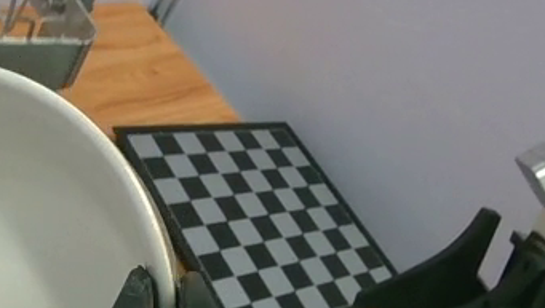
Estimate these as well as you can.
[request] What's the camera depth reading for the spot at (64,173)? I need it in inches.
[reply] about 6.5 inches
[request] Where along the depth axis is the spot at (115,130), counting from the camera? I need it in inches.
[reply] about 32.5 inches
[request] Say the depth of the spot at (393,138). I need it in inches.
[reply] about 37.5 inches
[request] Going by depth from the camera, is the spot at (382,265) the nearer one relative to the spot at (173,197)?
[reply] no
[request] Camera-to-spot at (323,40) range? I need it in inches.
[reply] about 39.0 inches
[request] What distance separates the spot at (419,160) from the camera? I need it in inches.
[reply] about 36.8 inches
